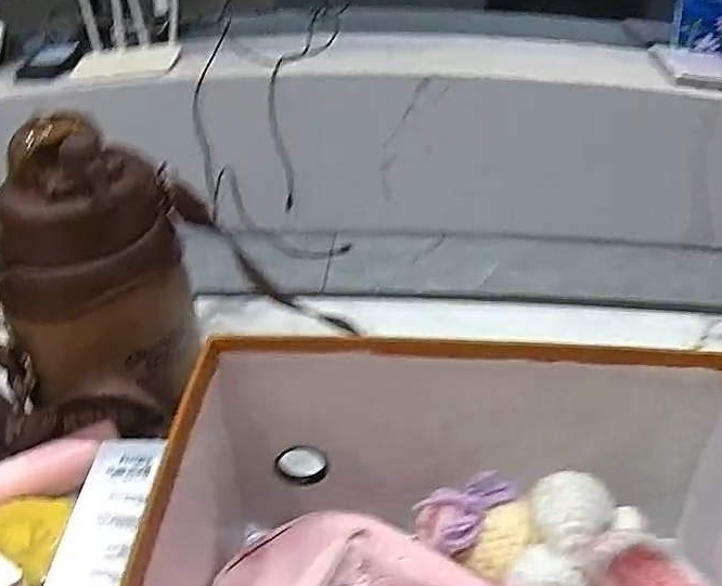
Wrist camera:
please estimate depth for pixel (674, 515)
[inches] 13.4 in.
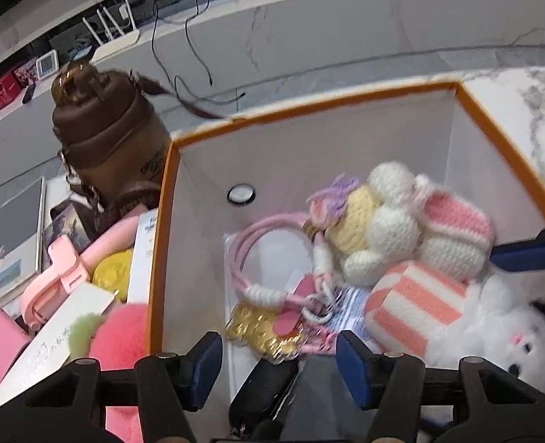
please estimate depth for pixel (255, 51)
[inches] 47.8 in.
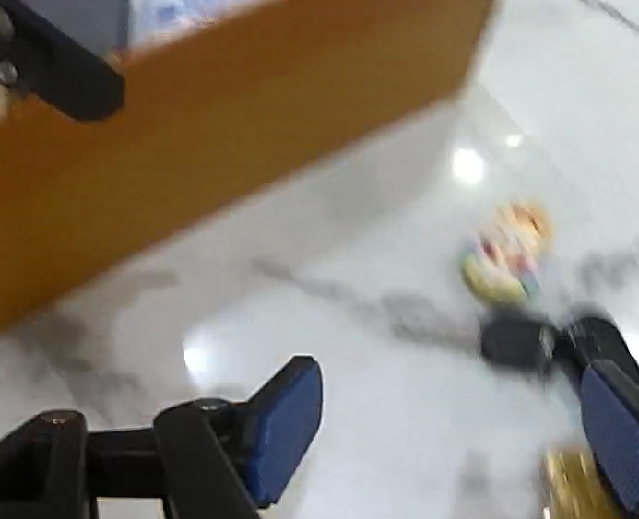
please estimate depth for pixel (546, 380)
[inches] 11.0 in.
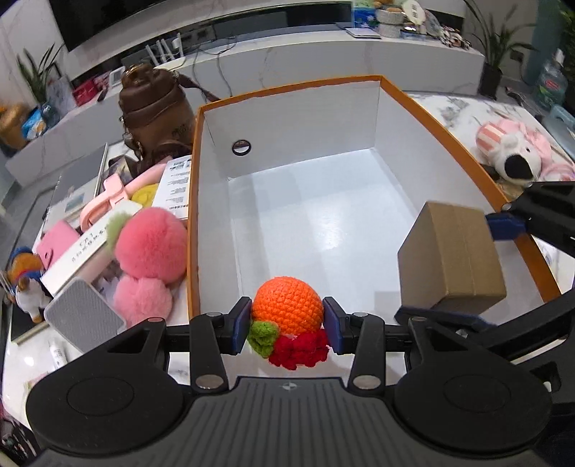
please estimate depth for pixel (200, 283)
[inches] 5.9 in.
